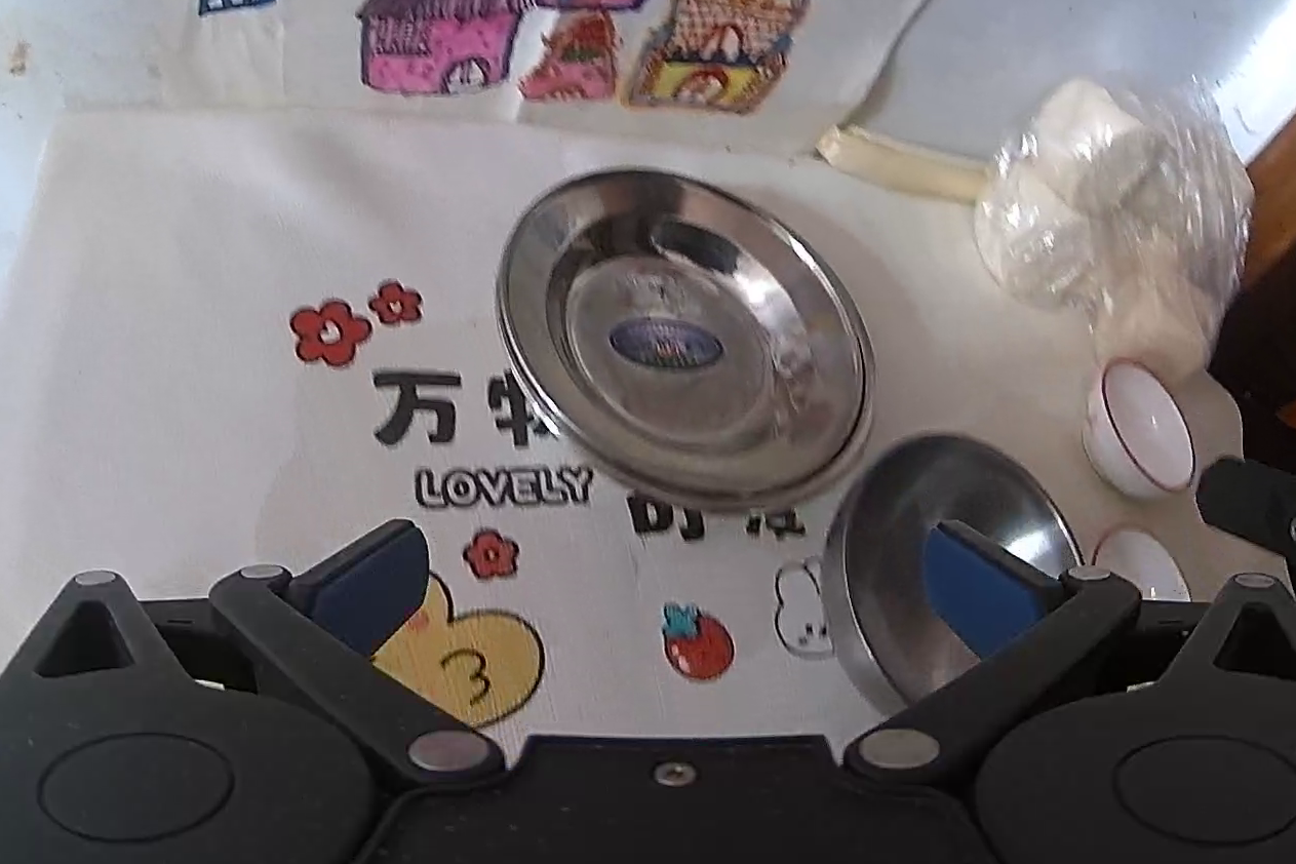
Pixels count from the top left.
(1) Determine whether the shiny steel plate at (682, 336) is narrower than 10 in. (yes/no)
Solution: Yes.
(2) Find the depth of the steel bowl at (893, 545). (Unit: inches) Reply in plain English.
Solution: Seen from the camera, the steel bowl at (893, 545) lies at a depth of 10.6 in.
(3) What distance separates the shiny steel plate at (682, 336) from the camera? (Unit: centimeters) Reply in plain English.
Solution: The distance between the lens and the shiny steel plate at (682, 336) is 33.5 cm.
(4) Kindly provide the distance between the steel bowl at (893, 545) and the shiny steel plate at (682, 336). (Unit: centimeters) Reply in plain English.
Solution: In the real scene, the steel bowl at (893, 545) and the shiny steel plate at (682, 336) are separated by 12.8 cm, point to point.
